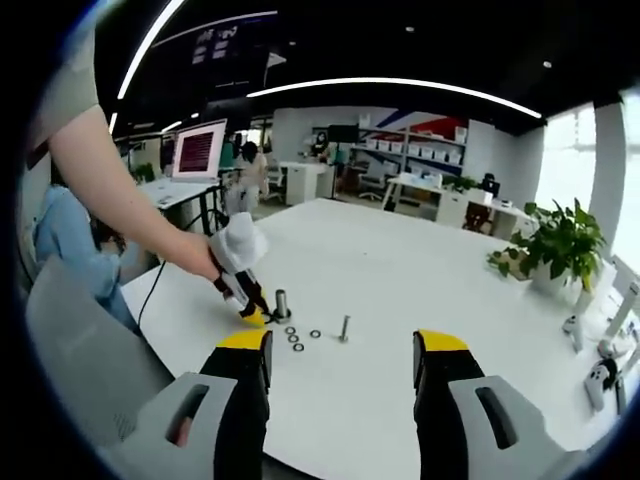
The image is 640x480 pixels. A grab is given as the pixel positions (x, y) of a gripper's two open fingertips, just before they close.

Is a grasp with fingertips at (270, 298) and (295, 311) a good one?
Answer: Yes

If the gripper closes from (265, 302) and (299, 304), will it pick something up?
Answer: Yes

